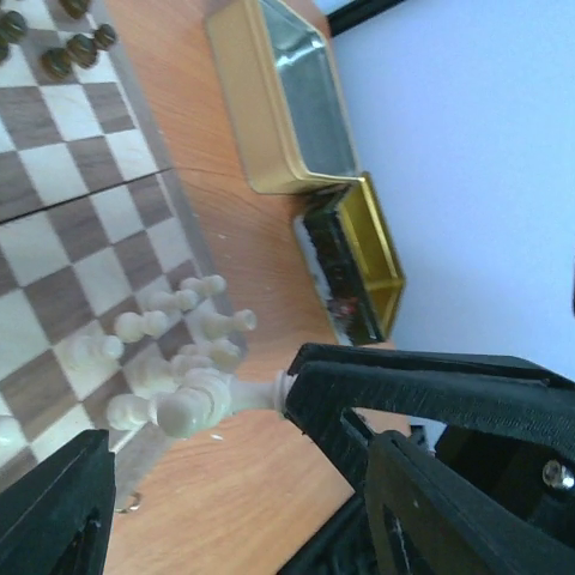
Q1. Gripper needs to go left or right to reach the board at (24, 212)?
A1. left

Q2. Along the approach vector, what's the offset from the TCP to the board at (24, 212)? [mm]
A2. approx. 136 mm

